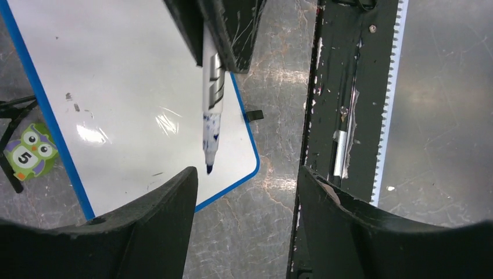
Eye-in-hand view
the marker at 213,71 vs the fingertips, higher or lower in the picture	higher
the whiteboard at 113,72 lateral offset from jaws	left by 0.122 m
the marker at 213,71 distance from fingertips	0.065 m
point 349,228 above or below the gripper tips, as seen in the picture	below
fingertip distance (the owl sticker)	0.335 m
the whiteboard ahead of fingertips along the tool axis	0.114 m
